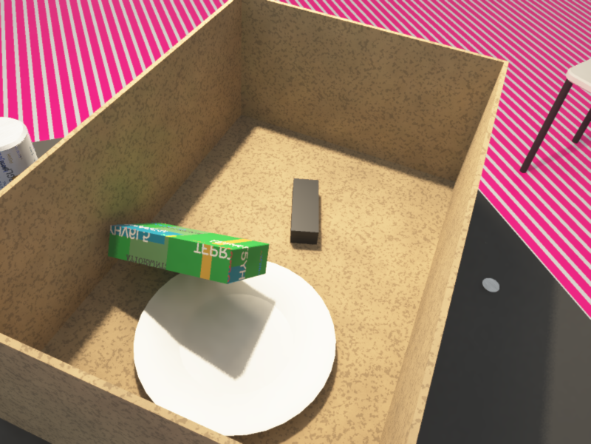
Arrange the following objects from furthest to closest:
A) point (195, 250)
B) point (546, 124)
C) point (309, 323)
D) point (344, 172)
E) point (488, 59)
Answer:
point (546, 124), point (344, 172), point (488, 59), point (309, 323), point (195, 250)

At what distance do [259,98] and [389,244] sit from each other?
1.131 ft

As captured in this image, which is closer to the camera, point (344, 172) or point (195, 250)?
point (195, 250)

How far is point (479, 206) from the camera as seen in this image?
0.828 m

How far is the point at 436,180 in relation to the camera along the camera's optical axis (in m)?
0.858

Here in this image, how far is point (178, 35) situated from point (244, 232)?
2249 mm

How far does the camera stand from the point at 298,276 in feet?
2.241

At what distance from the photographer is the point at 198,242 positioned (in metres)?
0.583

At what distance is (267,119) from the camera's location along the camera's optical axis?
924 millimetres

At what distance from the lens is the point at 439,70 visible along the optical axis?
2.439 feet

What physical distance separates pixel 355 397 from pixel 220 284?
8.55 inches

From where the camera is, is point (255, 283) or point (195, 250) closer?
point (195, 250)

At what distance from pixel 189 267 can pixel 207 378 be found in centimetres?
12.7

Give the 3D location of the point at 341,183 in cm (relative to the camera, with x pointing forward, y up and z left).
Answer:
(83.5, 6.0, -7.3)

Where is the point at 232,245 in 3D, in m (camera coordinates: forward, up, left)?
(0.593, -0.026, 0.071)

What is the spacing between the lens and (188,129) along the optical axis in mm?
766

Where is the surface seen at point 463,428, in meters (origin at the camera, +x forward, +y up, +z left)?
(0.582, -0.229, -0.186)

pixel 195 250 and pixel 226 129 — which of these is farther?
pixel 226 129

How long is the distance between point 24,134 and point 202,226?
26.4 cm

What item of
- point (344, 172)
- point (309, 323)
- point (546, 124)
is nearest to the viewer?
point (309, 323)

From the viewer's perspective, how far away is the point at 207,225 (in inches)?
29.66

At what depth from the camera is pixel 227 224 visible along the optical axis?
757 millimetres

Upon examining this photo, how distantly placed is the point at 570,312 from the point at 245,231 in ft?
1.490
